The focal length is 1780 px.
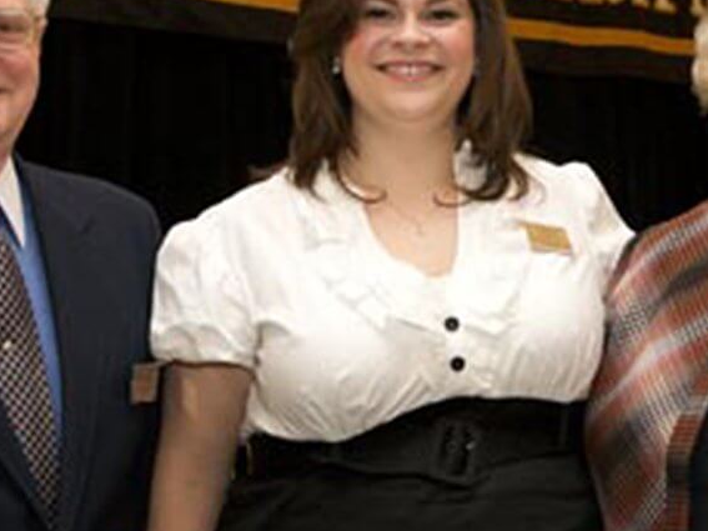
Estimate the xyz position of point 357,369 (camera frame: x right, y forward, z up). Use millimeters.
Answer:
(4, 2049, -119)

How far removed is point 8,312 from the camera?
2.02 metres

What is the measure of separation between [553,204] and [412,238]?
0.66ft

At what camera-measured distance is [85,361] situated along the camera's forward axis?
2050 mm

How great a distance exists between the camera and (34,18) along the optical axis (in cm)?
211

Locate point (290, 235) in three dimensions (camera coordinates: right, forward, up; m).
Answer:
(-0.08, 2.17, 0.04)

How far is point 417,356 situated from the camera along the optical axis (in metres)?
2.07

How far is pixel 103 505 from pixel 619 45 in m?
3.55

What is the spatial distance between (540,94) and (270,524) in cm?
340

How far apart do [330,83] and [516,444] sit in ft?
1.77

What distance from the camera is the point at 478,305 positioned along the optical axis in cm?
210

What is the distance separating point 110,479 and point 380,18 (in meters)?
0.67

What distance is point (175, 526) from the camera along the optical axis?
2155 millimetres

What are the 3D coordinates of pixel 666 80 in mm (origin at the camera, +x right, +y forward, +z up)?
(965, 5474, 571)

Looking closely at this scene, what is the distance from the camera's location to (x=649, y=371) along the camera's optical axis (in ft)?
7.00

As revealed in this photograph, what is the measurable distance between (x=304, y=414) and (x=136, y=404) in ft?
0.68

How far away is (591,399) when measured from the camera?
2202mm

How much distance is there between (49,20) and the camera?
406 centimetres
